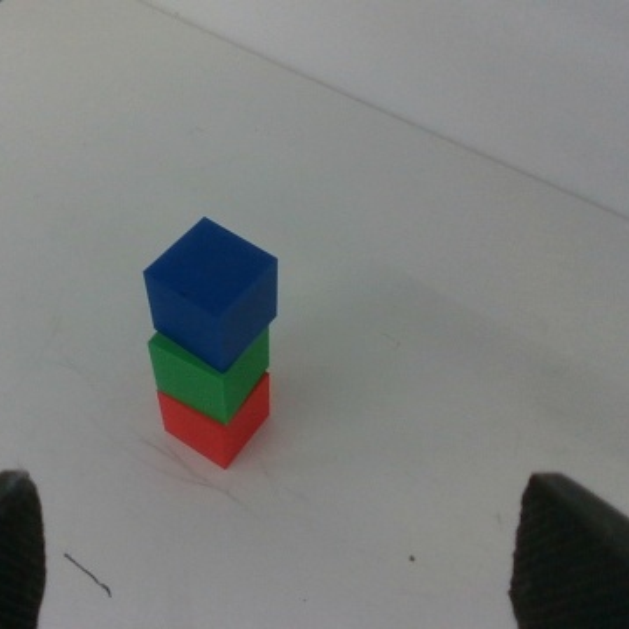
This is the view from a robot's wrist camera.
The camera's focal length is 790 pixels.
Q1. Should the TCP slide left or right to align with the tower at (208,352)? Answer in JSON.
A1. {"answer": "left"}

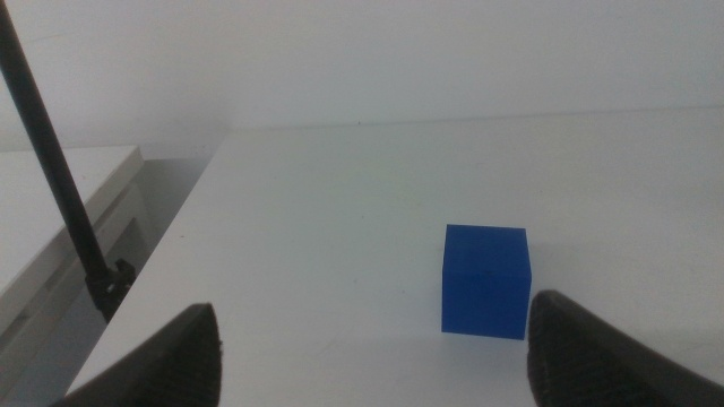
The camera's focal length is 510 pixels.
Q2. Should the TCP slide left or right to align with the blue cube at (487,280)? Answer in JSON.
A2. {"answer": "right"}

